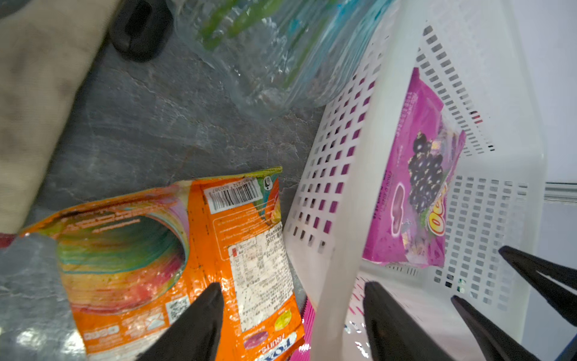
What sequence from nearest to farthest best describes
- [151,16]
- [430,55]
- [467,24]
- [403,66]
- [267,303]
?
[403,66] < [151,16] < [267,303] < [467,24] < [430,55]

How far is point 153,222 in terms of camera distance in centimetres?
11.1

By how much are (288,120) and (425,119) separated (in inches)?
4.44

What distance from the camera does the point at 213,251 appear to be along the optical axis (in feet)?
0.407

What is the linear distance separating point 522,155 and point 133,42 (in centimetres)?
43.0

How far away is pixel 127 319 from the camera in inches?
4.15

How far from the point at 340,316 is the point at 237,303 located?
82 mm

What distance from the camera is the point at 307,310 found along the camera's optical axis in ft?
0.643

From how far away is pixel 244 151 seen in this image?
0.528 ft

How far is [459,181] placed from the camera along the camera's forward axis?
328 millimetres

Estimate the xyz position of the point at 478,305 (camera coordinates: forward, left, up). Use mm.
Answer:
(274, -256, -163)

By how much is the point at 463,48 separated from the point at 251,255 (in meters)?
0.258

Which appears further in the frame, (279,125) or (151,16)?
(279,125)

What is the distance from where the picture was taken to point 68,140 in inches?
4.31

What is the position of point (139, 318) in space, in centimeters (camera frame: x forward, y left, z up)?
(10.8, 8.1, -7.0)

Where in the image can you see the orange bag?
(200,250)

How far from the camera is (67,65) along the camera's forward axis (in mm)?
102

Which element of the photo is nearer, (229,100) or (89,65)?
(89,65)
